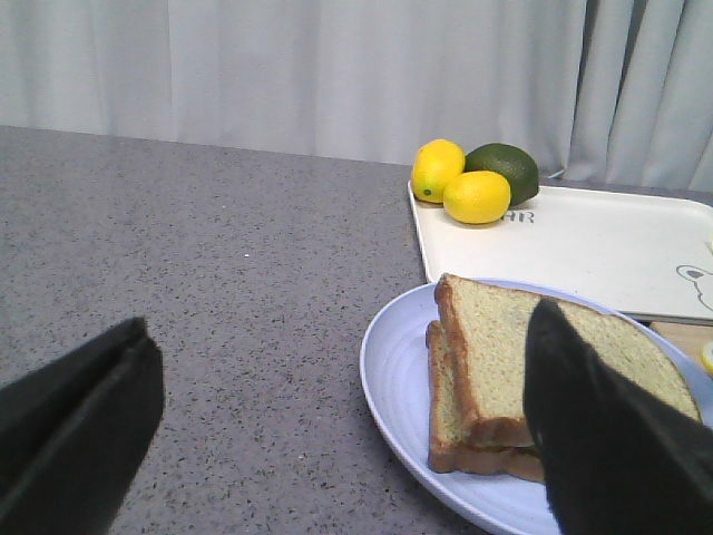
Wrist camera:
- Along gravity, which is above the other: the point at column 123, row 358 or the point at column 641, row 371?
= point at column 123, row 358
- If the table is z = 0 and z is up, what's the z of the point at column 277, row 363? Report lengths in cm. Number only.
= 0.0
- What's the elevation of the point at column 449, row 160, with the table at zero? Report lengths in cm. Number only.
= 5.7
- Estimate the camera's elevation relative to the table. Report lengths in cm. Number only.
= 25.1
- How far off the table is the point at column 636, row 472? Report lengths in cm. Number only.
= 19.4
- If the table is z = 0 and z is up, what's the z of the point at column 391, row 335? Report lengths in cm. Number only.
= 1.6
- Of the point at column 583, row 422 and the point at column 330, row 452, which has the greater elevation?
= point at column 583, row 422
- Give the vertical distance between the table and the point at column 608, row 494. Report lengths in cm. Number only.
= 18.6
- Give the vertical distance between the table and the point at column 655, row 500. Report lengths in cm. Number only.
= 19.4
